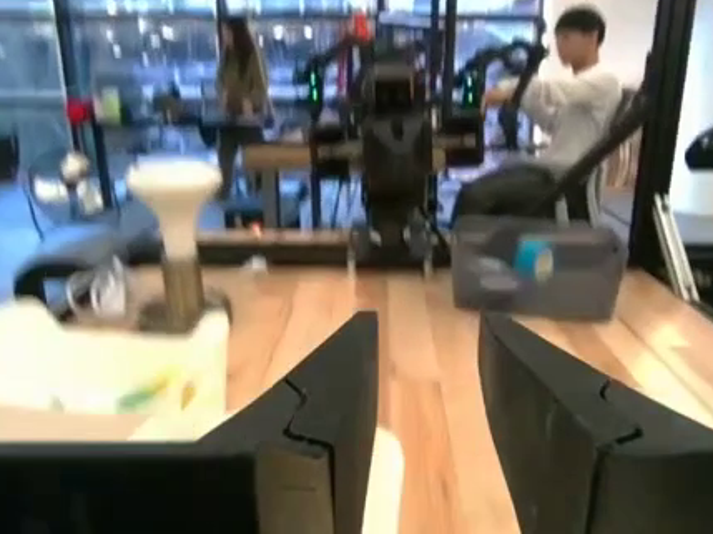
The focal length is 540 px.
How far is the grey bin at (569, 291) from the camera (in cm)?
58.5
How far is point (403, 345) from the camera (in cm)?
54.6
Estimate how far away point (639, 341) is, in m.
0.557
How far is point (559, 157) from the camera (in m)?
2.219
